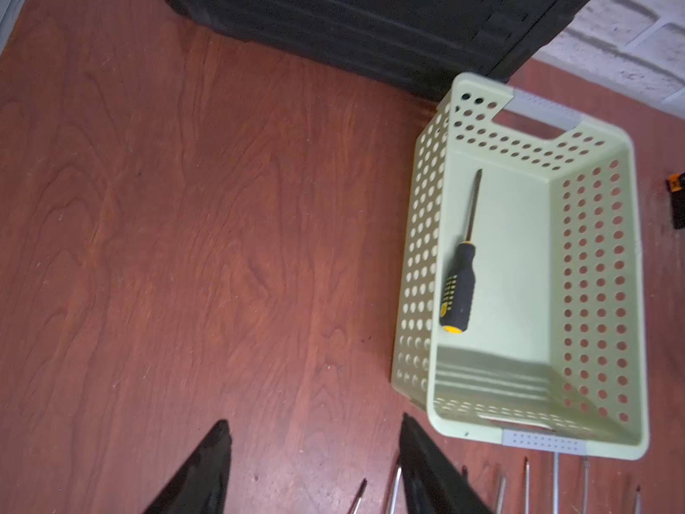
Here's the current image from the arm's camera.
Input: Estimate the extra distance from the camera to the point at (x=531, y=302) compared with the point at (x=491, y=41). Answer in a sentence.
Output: Depth difference is 0.076 m.
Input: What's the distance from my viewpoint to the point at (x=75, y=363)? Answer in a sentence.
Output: Its depth is about 0.229 m.
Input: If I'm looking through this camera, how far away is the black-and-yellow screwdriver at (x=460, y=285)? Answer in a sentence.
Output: Its depth is about 0.313 m.
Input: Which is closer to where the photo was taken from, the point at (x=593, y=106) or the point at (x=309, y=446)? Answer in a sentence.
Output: The point at (x=309, y=446) is nearer.
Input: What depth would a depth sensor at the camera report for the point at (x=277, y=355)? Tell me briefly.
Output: Around 0.275 m.
